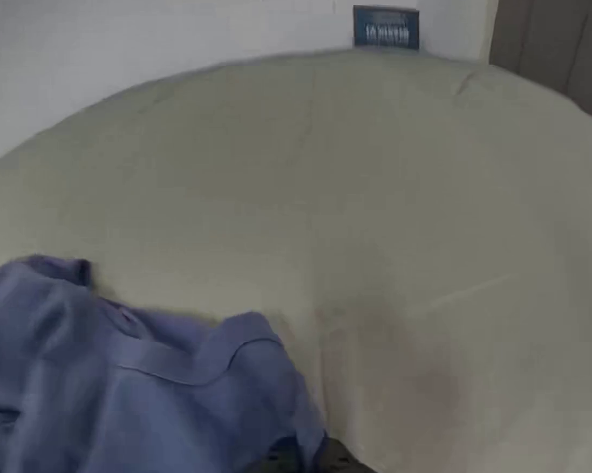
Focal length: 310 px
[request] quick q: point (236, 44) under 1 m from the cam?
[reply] yes
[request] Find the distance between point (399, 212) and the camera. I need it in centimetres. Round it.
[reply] Approximately 23 cm.
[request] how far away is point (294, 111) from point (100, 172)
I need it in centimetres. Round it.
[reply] approx 27 cm
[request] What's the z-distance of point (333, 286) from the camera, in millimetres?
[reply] Its depth is about 190 mm.
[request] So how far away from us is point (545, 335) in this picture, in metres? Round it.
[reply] 0.14 m.
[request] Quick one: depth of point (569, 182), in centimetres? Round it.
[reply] 24 cm or so.
